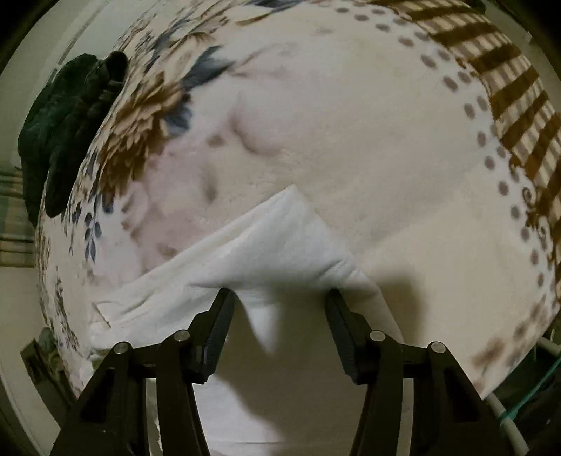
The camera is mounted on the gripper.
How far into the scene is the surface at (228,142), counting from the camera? 12.8 cm
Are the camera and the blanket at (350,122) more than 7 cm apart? yes
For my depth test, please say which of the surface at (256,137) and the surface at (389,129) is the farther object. the surface at (256,137)
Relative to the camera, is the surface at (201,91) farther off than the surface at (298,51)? yes
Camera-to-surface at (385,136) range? 9.9 cm
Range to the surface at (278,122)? 11.6 cm
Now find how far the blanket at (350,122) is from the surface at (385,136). 2.0 cm
